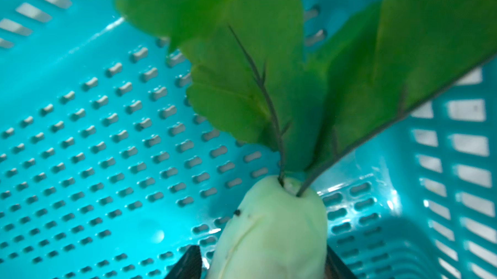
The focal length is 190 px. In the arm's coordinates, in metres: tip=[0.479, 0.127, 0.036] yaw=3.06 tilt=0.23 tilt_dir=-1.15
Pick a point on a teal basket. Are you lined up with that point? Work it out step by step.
Teal basket: pixel (118, 181)
Where the gripper would land: (257, 227)
Gap right in the image ≈ -0.083 m
Gap up in the image ≈ 0.025 m
Image right, in the arm's axes = (cos(yaw), sin(yaw)) = (cos(3.06), sin(3.06)) = (-0.997, 0.082)
Image up, in the arm's axes = (-sin(yaw), cos(yaw)) = (-0.082, -0.997)
Move = gap right · image right + gap up · image up = -0.083 · (-0.997, 0.082) + 0.025 · (-0.082, -0.997) = (0.081, -0.032) m
Target = tip + move = (0.479, 0.127) + (0.081, -0.032) = (0.560, 0.095) m
Distance to move = √(0.081² + (-0.032)²) = 0.087 m
Lined up (within 0.02 m)? 0.087 ≥ 0.02, so no
